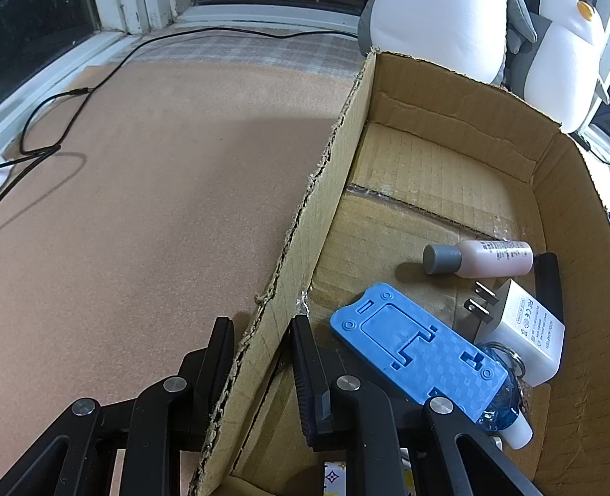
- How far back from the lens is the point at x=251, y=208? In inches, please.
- 6.7 in
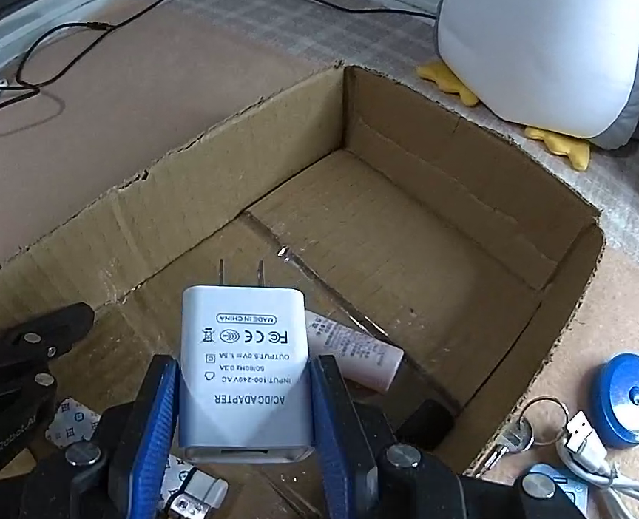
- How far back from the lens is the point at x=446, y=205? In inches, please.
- 9.8 in
